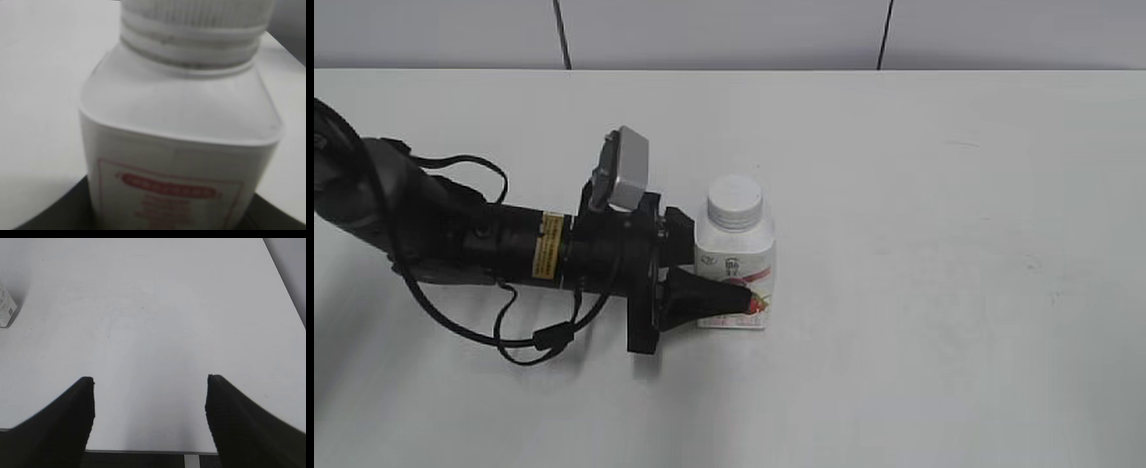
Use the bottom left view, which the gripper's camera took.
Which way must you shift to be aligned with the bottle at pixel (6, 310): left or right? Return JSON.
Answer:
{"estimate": "left"}
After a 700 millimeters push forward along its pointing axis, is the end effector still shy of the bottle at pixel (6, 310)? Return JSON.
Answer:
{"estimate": false}
